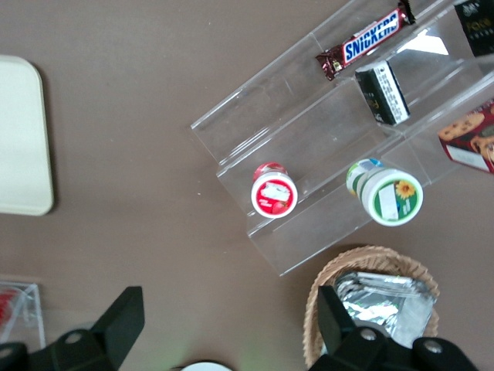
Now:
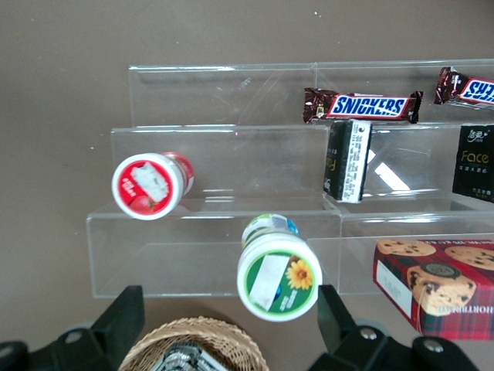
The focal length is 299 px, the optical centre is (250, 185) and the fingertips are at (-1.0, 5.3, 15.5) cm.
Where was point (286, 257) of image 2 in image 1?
[390, 184]
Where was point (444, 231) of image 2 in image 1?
[485, 95]
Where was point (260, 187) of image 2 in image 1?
[332, 147]
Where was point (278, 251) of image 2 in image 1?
[384, 185]
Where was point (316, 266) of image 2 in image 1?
[410, 177]
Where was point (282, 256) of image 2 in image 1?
[388, 186]
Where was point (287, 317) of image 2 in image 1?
[411, 215]
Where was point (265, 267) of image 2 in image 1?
[382, 197]
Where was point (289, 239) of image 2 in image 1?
[385, 174]
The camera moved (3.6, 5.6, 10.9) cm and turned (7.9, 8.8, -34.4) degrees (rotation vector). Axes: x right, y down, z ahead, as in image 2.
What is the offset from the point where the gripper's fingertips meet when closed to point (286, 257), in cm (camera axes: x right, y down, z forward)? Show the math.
Same point in image 1: (390, 184)
Lens distortion: small
Corrected for the turn = (390, 184) rotated by (-7.9, -8.8, 34.4) degrees = (308, 286)
Parallax in y = 286 − 257 = 29 px
Pixels from centre = 286 − 185 = 101 px
Depth = (focal length × move down − pixels from centre × move ahead) ÷ parallax = (299 × 5.6 − 101 × 10.9) ÷ 29 = (1674.4 − 1100.9) ÷ 29 = 573.5 ÷ 29 = 19.8 cm
Right of the camera = (x − centre x) × depth ÷ focal length = (286 − 250) × 19.8 ÷ 299 = 2.4 cm
Down from the camera = (y − centre y) × depth ÷ focal length = (257 − 185) × 19.8 ÷ 299 = 4.8 cm
From the fingertips = (right, down, depth) − fingertips = (2.4, 4.8, 19.8) − (-1.0, 5.3, 15.5) = (3.4, -0.5, 4.3) cm
Would the fingertips close on that exact spot? no
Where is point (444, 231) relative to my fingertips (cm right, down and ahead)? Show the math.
Same point in image 1: (485, 95)
Lens distortion: small
Corrected for the turn = (485, 95) rotated by (-7.9, -8.8, 34.4) degrees = (417, 262)
Parallax in y = 262 − 231 = 31 px
Pixels from centre = 262 − 185 = 77 px
Depth = (focal length × move down − pixels from centre × move ahead) ÷ parallax = (299 × 5.6 − 77 × 10.9) ÷ 31 = (1674.4 − 839.3) ÷ 31 = 835.1 ÷ 31 = 26.9 cm
Right of the camera ≈ 17.8 cm
Down from the camera ≈ 4.1 cm
From the fingertips = (right, down, depth) − fingertips = (17.8, 4.1, 26.9) − (-1.0, 5.3, 15.5) = (18.8, -1.2, 11.4) cm
Would the fingertips close on that exact spot? no
